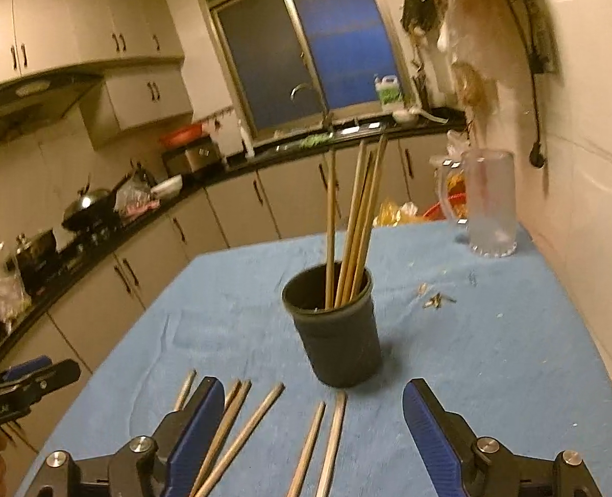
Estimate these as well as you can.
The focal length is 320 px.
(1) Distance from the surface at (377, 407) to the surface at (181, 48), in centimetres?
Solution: The surface at (377, 407) lies at a distance from the surface at (181, 48) of about 247.1 centimetres.
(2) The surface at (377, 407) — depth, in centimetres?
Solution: The estimated depth of the surface at (377, 407) from the camera is 25.1 centimetres.
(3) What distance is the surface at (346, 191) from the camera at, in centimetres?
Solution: The z-distance from the camera to the surface at (346, 191) is 154.2 centimetres.
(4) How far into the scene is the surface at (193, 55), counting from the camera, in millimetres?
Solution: The surface at (193, 55) lies at roughly 1863 millimetres from the camera.
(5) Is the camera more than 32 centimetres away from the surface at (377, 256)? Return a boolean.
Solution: True
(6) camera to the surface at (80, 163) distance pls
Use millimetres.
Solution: From the viewpoint of this photo, the surface at (80, 163) is 1458 millimetres away.
